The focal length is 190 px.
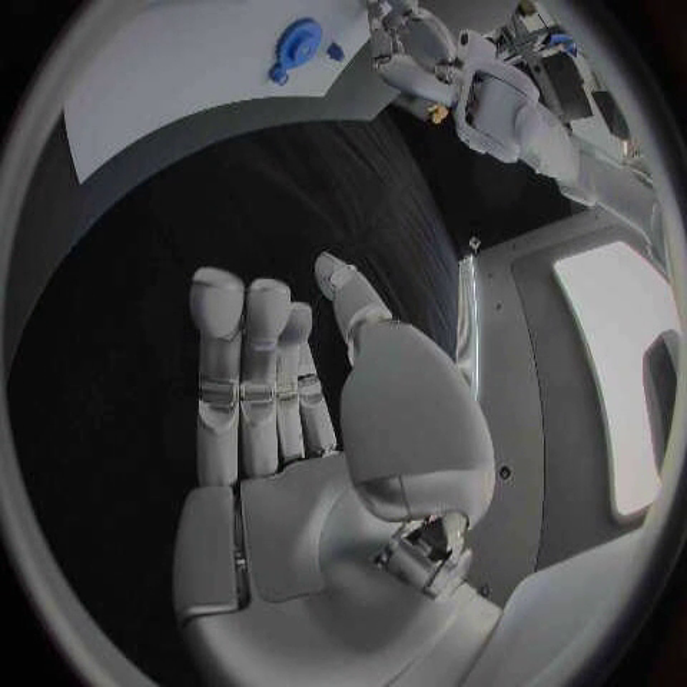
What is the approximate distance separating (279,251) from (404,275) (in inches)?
31.33

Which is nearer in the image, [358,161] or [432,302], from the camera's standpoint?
[358,161]

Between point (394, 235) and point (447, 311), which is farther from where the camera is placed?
point (447, 311)

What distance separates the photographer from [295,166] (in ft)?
1.93

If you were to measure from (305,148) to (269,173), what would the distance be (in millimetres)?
229

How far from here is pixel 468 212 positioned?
1.79 metres

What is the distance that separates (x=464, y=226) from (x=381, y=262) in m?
1.92

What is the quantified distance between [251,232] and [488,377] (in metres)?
1.88

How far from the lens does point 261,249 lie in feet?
1.66

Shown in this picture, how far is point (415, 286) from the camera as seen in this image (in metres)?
1.19

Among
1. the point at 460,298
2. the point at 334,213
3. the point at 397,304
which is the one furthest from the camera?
the point at 460,298

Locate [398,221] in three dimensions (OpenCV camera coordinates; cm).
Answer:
(37.8, -61.1, 108.7)

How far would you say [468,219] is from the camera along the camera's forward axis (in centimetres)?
186.6

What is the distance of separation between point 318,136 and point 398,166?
79.7 cm

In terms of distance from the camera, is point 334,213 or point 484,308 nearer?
point 334,213

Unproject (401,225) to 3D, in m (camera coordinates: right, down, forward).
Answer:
(0.404, -0.601, 1.111)

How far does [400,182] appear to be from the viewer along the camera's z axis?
1151 mm

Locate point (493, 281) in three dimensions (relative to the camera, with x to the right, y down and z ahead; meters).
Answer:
(1.793, -0.571, 1.770)

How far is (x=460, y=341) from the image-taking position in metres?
1.75

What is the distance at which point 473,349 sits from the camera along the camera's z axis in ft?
5.31

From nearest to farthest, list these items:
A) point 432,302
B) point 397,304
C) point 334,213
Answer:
point 334,213, point 397,304, point 432,302

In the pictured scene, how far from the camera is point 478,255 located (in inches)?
83.83

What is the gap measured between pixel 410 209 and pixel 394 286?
2.025 feet
